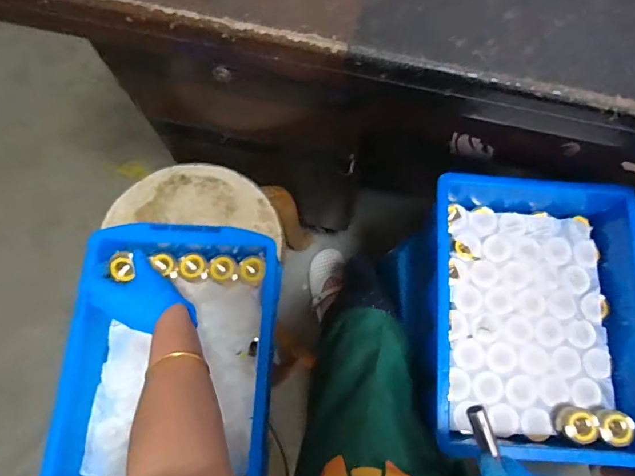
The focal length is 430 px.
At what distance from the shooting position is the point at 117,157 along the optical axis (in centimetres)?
119.4

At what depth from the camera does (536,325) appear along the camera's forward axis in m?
0.53

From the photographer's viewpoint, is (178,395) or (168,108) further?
(168,108)

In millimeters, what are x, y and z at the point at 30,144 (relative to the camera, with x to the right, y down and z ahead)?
(-723, -233, 1165)

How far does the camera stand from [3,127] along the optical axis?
116.4 cm

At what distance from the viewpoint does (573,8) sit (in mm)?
388

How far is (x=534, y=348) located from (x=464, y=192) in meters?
0.23

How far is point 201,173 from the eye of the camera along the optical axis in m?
0.71

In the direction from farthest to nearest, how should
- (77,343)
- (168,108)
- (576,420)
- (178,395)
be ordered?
(168,108), (77,343), (576,420), (178,395)

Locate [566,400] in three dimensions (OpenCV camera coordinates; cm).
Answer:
(31.5, 20.6, 50.3)

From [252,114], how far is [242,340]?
41.0 centimetres

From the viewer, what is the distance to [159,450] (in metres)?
0.34

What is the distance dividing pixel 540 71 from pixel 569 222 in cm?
29.5

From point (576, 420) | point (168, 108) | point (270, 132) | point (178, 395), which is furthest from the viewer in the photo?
point (270, 132)

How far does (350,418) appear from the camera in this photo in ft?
1.65

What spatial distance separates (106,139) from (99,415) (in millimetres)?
848

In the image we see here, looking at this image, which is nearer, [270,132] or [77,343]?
[77,343]

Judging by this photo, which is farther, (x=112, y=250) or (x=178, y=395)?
(x=112, y=250)

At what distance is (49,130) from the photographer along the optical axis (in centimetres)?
117.8

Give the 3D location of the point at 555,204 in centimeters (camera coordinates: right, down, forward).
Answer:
(34.4, -4.7, 59.4)

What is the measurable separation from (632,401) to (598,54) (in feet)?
1.32

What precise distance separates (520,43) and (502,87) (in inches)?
1.68

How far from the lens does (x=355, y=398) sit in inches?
20.11
